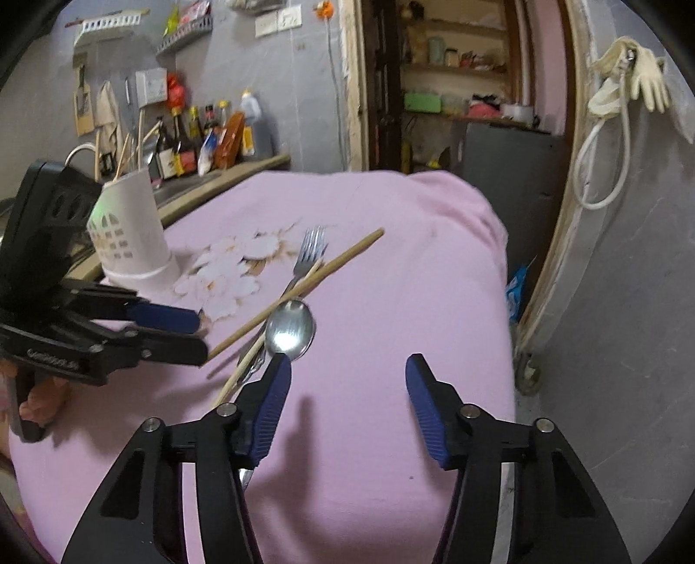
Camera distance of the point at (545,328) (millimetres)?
832 mm
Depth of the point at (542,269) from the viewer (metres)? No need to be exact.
0.80 m
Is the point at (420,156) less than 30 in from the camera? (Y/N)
N
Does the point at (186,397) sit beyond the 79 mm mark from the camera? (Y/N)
Y
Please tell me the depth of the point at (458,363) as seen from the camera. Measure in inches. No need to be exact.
6 in
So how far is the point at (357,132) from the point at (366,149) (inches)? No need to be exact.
3 in
